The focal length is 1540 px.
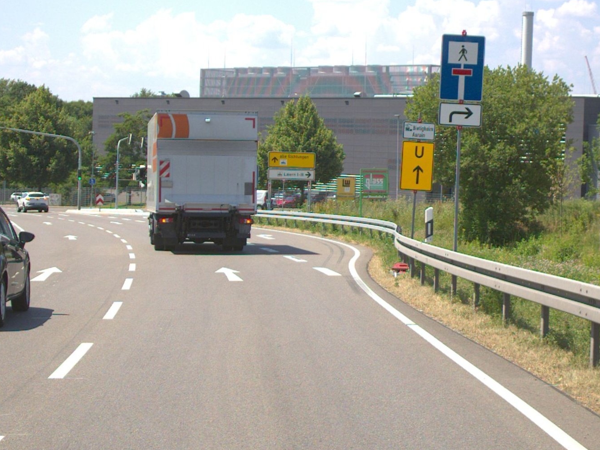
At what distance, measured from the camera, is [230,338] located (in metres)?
16.2

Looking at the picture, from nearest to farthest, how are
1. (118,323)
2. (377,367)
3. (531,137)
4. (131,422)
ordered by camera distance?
(131,422) < (377,367) < (118,323) < (531,137)

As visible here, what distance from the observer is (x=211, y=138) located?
38119mm

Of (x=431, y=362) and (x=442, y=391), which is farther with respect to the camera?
(x=431, y=362)

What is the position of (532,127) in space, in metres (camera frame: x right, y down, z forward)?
(9.24, -3.87, 61.25)

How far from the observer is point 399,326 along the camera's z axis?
703 inches

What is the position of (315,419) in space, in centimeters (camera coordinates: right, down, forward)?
(11, 130, 1036)

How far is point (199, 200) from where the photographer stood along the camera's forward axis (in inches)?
1498

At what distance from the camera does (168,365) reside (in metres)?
13.7

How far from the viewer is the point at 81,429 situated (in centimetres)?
1006

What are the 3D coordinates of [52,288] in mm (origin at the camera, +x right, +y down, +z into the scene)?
(-3898, 993, 24299)

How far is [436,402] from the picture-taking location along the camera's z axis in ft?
37.1

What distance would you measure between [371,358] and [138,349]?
7.54 feet

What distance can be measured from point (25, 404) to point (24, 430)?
50.0 inches

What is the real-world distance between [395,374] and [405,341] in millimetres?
3136

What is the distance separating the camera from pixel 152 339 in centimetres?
1602

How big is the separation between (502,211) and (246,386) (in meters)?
52.3

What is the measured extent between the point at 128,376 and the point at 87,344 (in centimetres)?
287

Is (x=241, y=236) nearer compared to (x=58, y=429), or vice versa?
(x=58, y=429)

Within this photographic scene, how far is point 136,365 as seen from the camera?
13.6 meters

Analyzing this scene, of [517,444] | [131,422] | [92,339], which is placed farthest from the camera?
[92,339]

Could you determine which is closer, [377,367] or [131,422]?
[131,422]

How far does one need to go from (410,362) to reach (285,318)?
182 inches
